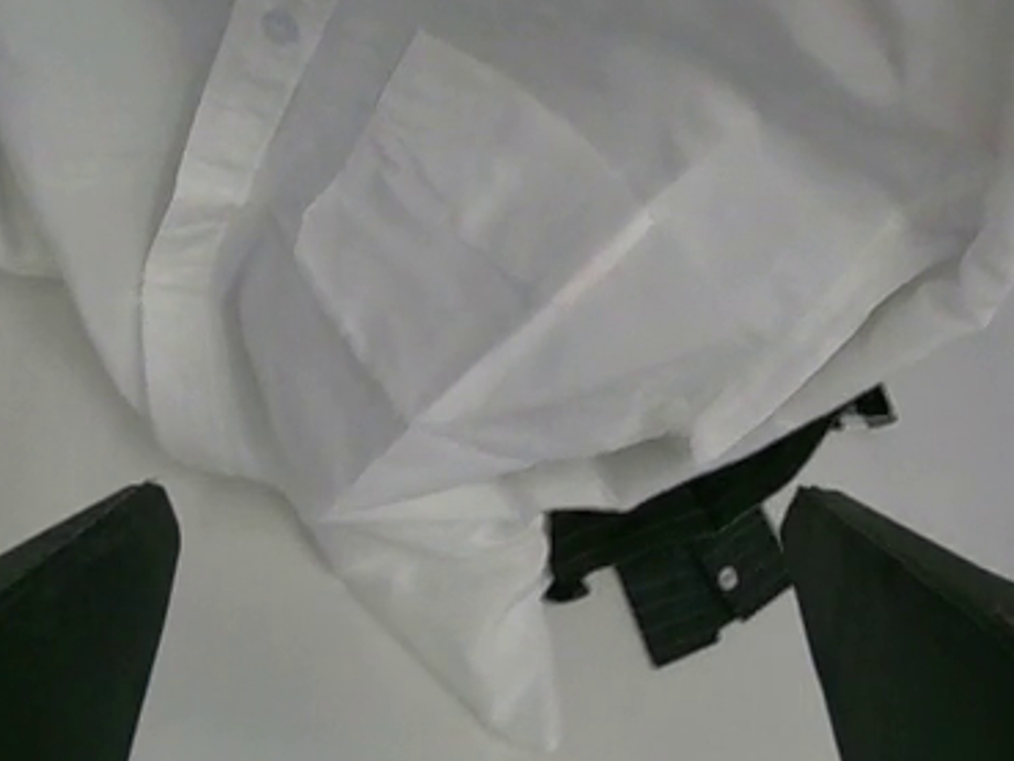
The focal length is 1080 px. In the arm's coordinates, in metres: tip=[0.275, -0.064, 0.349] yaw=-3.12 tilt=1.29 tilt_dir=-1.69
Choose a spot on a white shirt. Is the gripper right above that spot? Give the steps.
White shirt: at (496, 116)
Where the gripper would land: (109, 715)
Gap right in the image ≈ 0.071 m
Gap up in the image ≈ 0.185 m
Image right, in the arm's axes = (cos(yaw), sin(yaw)) = (cos(-3.12), sin(-3.12)) = (-1.000, -0.022)
Image up, in the arm's axes = (-sin(yaw), cos(yaw)) = (0.022, -1.000)
Move = gap right * image right + gap up * image up = 0.071 * (-1.000, -0.022) + 0.185 * (0.022, -1.000) = (-0.067, -0.187) m
Goal = tip + move = (0.275, -0.064) + (-0.067, -0.187) = (0.208, -0.251) m
Length of the move = sqrt((-0.067)^2 + (-0.187)^2) = 0.199 m
Lined up (within 0.02 m)? 0.199 >= 0.02, so no
